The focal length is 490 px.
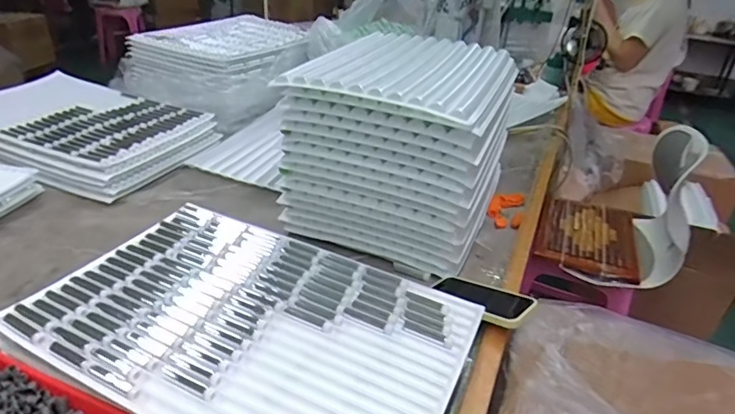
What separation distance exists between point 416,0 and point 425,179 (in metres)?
1.211

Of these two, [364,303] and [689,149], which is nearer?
[364,303]

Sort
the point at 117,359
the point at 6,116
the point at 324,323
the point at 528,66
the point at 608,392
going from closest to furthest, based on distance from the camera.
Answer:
the point at 117,359, the point at 324,323, the point at 608,392, the point at 6,116, the point at 528,66

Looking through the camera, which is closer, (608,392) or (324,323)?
(324,323)

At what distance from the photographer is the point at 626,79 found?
2374 mm

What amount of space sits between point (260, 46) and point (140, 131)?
0.423m

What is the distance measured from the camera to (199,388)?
49.8cm

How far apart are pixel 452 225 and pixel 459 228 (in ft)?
0.036

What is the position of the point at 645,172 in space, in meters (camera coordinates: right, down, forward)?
(1.031, -0.127, 1.810)

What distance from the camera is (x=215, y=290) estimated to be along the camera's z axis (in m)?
0.631

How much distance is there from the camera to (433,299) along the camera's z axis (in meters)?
0.647

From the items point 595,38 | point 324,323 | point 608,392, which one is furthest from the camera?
point 595,38

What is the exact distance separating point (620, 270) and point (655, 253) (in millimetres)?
186

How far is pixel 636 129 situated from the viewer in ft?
7.861

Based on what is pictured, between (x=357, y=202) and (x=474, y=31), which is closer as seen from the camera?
(x=357, y=202)

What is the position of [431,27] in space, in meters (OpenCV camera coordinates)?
(0.142, -0.401, 1.091)

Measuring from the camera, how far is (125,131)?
3.390ft

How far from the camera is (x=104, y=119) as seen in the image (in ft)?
3.531

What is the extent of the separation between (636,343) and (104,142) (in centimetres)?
114.8

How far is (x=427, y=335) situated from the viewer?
590 mm

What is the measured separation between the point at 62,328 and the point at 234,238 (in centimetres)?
24.4

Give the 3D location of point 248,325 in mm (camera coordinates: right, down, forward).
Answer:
(-140, 139, 574)

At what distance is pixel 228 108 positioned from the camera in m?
1.214
